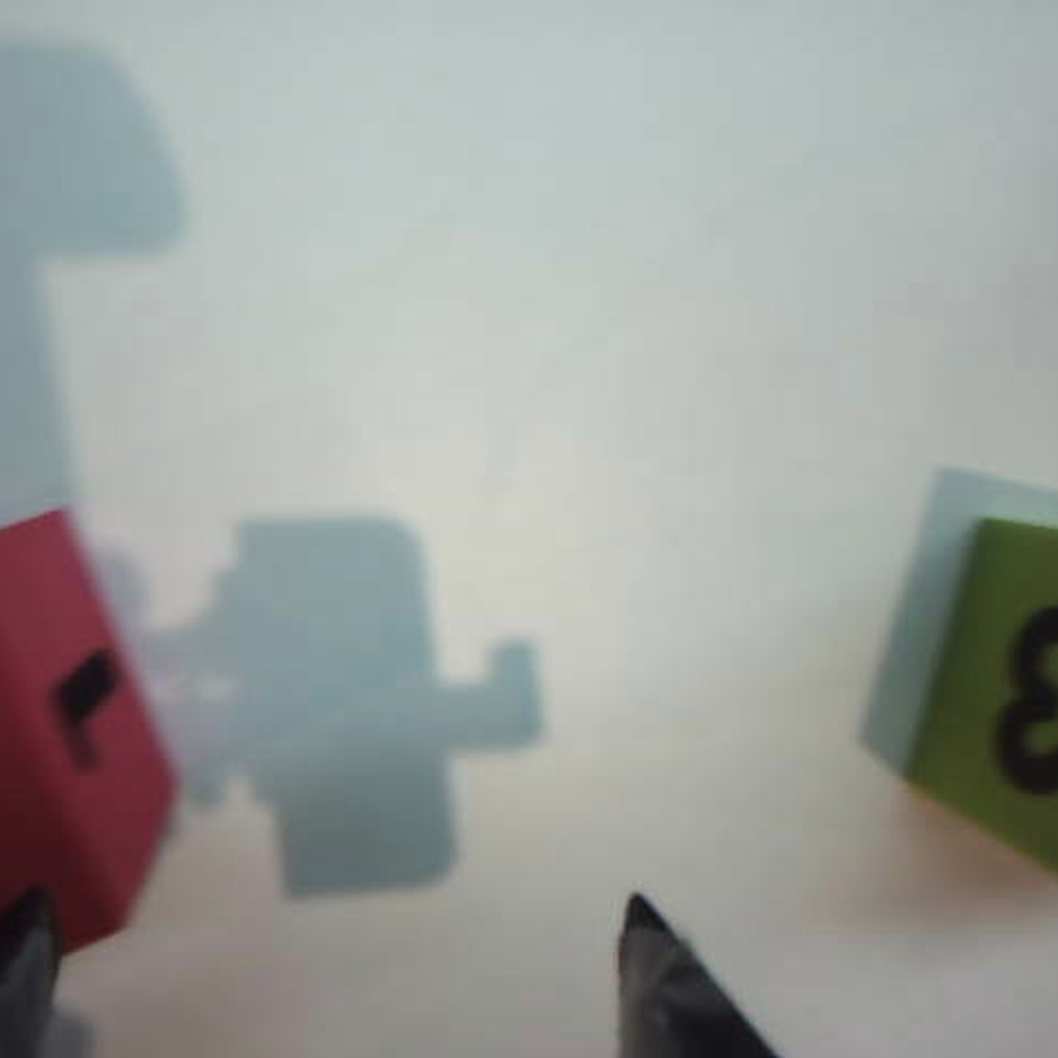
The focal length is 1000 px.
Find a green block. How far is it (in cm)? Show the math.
Location: (1019, 732)
Edges: (1013, 523), (1013, 845)
Apparent span = 845 - 523 = 322 px
True span: about 5.6 cm
Depth = focal length * true span / apparent span = 1000 * 5.6 / 322 = 17.4 cm
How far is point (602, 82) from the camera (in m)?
0.168
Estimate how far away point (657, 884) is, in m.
0.186
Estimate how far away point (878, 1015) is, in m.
0.195
